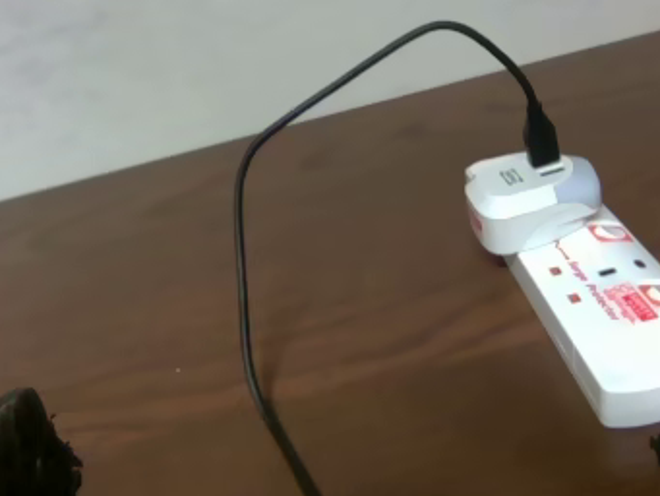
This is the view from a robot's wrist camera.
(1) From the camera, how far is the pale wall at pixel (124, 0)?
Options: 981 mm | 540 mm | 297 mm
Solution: 540 mm
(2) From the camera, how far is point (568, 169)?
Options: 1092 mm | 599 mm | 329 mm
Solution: 329 mm
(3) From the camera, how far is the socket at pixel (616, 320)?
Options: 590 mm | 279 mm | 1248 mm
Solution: 279 mm
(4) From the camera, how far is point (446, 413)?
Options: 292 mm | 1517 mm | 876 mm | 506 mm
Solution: 292 mm
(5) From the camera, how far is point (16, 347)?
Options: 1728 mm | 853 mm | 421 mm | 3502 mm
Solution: 421 mm
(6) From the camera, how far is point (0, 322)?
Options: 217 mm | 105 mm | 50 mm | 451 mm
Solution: 451 mm
